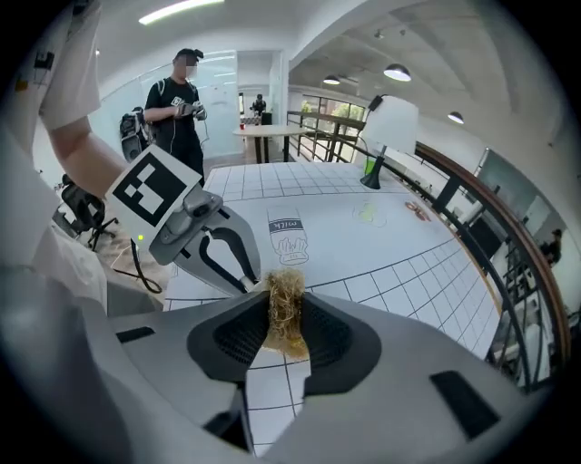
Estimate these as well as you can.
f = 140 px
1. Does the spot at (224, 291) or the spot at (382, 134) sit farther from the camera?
The spot at (382, 134) is deeper.
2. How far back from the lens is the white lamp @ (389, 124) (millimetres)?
About 323 mm.
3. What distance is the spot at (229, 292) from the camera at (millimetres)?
The depth is 154 mm.
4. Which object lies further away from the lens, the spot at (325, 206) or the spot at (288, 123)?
The spot at (288, 123) is more distant.
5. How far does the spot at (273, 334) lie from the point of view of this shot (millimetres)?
It's about 98 mm away.
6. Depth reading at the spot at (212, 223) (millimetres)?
160 mm or so.
